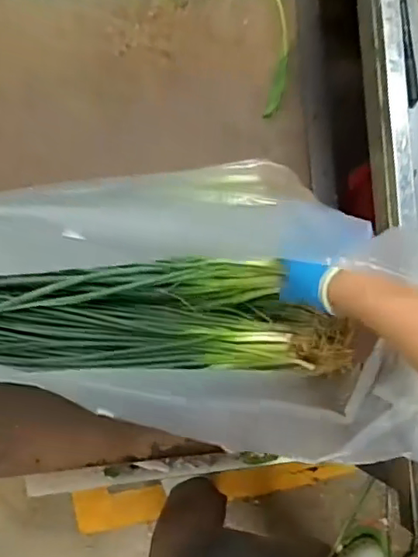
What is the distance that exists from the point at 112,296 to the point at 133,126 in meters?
0.28

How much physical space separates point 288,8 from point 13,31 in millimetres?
347

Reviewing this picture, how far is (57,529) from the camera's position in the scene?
124.1 centimetres

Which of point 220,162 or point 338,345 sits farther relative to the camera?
point 220,162

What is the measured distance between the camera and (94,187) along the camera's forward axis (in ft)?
2.31

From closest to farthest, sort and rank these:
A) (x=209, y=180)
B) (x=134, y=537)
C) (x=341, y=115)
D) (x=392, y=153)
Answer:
(x=392, y=153), (x=209, y=180), (x=341, y=115), (x=134, y=537)

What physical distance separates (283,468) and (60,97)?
93.1cm

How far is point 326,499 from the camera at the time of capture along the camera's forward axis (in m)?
1.32

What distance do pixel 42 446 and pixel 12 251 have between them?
27.1cm

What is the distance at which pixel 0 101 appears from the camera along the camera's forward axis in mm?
786

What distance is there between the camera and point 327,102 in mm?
900

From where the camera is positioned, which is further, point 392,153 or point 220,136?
point 220,136

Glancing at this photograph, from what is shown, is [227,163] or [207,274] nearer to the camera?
[207,274]

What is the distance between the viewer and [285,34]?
812 millimetres

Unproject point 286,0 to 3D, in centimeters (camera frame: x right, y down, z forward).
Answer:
(10.4, -35.7, 82.2)

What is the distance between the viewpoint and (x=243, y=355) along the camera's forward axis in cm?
66.8

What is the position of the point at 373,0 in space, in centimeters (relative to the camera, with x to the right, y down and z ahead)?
(15.8, -25.9, 59.3)

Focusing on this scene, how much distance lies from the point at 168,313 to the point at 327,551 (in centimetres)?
96.1

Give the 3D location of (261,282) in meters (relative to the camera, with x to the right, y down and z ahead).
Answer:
(0.060, 0.007, 0.655)

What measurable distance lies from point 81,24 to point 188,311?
1.296 ft

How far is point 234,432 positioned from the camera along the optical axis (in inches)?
19.31

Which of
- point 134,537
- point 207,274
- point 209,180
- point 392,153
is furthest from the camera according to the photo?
point 134,537

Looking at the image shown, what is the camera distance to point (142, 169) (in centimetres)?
81.9
